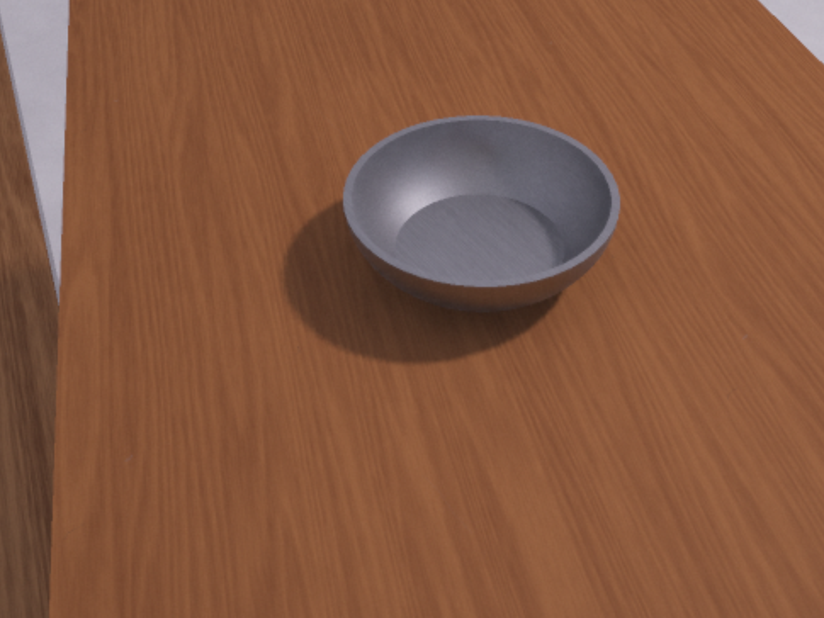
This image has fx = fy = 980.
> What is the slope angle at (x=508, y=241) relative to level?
0°
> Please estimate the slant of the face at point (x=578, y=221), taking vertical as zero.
41°
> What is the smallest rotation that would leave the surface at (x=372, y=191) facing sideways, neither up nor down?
26°
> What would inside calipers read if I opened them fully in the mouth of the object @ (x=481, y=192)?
4.0 inches
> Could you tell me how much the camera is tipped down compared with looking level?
44°
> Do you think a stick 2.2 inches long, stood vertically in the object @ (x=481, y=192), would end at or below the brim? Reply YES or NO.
NO
